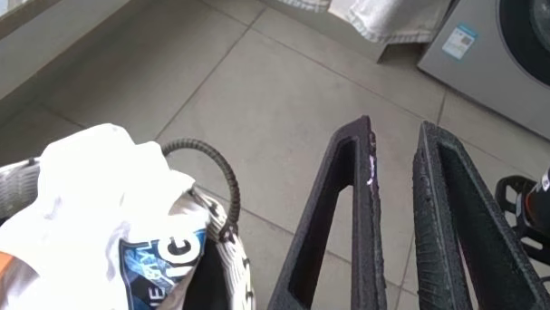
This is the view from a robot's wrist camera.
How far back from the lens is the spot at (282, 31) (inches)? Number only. 65.3
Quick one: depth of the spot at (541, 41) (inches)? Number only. 58.6
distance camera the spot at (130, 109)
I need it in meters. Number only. 1.292
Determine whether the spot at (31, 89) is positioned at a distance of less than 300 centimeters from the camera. Yep.
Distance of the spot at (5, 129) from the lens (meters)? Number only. 1.154
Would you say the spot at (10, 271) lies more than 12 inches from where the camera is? Yep.
